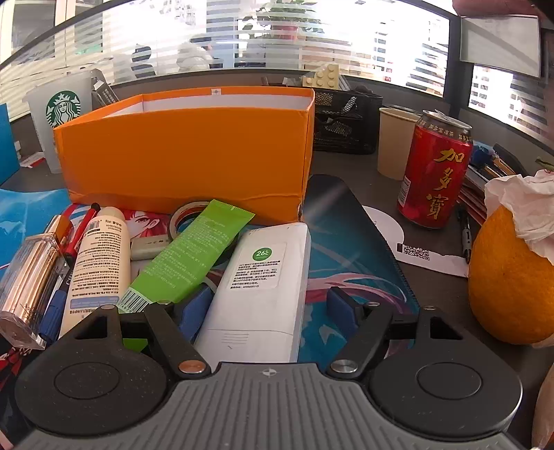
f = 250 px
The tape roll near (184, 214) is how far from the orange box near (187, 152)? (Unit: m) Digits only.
0.052
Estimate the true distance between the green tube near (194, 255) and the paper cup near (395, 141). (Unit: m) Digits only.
0.298
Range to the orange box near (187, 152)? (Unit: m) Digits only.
0.200
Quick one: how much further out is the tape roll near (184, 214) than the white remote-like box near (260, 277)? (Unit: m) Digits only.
0.067
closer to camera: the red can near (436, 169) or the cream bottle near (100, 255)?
cream bottle
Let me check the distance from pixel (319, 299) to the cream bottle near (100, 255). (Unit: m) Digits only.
0.156
